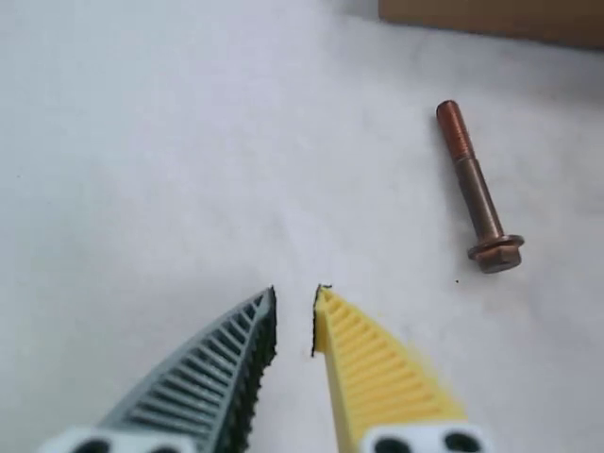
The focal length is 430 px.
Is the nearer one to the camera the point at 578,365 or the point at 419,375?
the point at 419,375

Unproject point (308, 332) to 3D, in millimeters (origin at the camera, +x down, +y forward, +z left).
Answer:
(46, 187, -3)

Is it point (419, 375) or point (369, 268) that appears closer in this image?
point (419, 375)

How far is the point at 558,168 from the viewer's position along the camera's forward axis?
0.187 meters

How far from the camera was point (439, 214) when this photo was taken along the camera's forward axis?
0.191m

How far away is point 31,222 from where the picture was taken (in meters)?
0.238

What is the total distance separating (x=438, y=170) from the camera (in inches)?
7.82

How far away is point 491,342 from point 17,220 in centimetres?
25.1

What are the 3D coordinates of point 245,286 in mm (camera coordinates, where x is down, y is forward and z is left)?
(28, 199, 26)

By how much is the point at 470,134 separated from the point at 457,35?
0.056m

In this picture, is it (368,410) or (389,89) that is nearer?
(368,410)

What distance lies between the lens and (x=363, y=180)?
20.3 centimetres

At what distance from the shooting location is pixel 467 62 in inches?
8.32

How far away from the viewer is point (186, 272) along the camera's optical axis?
0.208m

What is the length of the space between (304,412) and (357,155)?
0.390 feet

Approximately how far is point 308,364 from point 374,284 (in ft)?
0.147

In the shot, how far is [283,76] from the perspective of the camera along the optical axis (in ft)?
0.754

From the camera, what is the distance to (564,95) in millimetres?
196

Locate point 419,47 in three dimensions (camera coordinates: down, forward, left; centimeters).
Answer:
(-9.2, 21.9, -6.0)

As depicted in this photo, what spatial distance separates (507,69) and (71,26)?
265 millimetres

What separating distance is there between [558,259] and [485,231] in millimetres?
32
